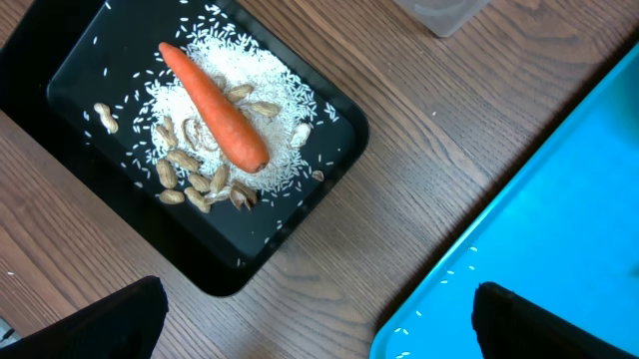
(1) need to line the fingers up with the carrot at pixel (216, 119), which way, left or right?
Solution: Left.
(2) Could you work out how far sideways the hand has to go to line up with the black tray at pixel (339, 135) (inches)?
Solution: 0.6 inches to the right.
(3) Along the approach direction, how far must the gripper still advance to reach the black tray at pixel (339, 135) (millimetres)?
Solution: 186 millimetres.
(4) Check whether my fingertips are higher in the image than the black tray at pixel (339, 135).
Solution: No.
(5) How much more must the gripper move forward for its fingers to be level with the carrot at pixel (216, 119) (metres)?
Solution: 0.165 metres.
